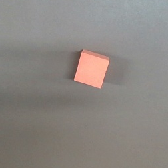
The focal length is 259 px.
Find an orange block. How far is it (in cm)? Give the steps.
Pixel: (92, 69)
Endpoints: (86, 84), (96, 53)
Span in the image = √((96 − 86)² + (84 − 53)²) = 33 px
True span ≈ 6.4 cm
Depth = focal length × true span ÷ span in the image = 259 × 6.4 ÷ 33 = 50.2 cm
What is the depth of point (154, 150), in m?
0.65
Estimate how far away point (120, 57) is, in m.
0.58
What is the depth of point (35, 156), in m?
0.66
